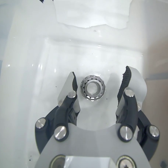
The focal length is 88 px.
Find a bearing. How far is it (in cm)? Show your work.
Location: (92, 88)
Endpoints: (85, 97), (100, 77)
Apparent size = sqrt((100 - 85)^2 + (97 - 77)^2) = 25 px
Real size ≈ 3.6 cm
Distance from the camera = focal length * real size / apparent size = 88 * 3.6 / 25 = 12.7 cm
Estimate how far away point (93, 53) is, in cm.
14.2
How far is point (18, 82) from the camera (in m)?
0.124
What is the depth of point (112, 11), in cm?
15.3
